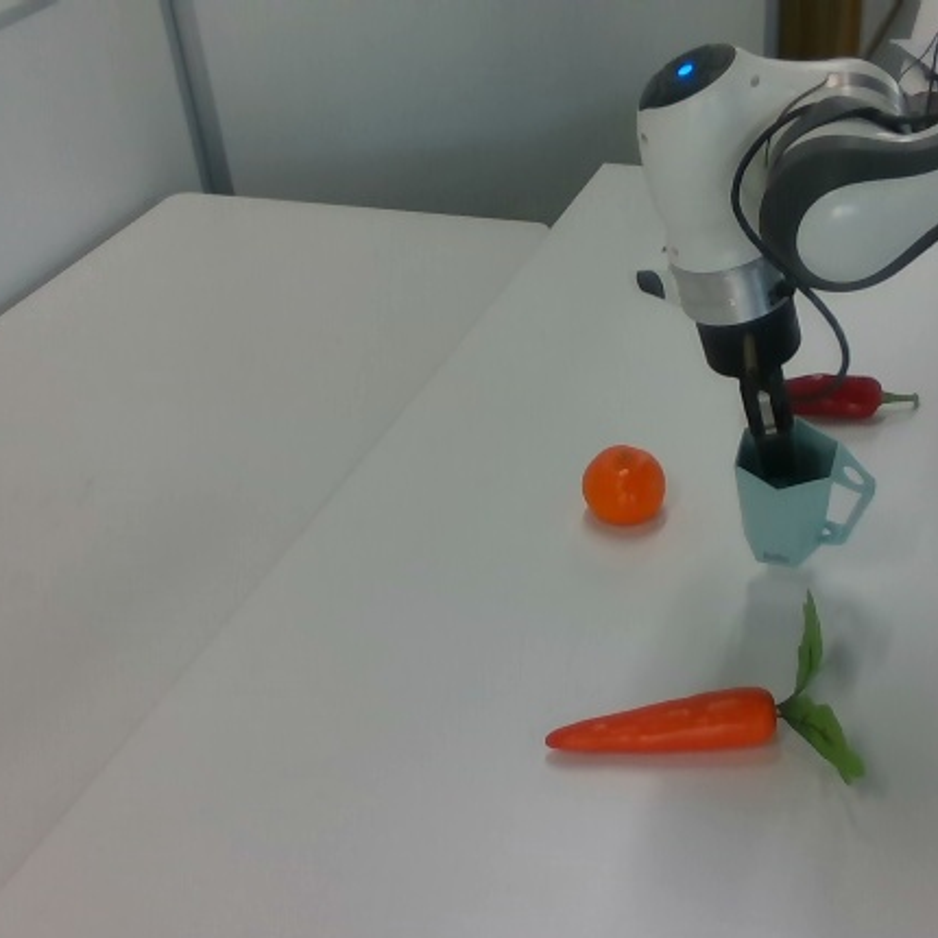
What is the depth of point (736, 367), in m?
0.993
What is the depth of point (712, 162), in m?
0.876
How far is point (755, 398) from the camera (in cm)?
100.8
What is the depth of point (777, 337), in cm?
97.7
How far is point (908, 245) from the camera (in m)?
0.815
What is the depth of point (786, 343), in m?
0.986
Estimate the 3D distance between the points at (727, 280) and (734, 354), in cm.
7.0
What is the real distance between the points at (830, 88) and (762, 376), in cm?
21.8
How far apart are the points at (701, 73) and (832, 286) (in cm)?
16.3
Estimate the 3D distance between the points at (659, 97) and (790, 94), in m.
0.085
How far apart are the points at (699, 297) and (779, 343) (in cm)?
7.5
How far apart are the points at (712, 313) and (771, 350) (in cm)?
5.8
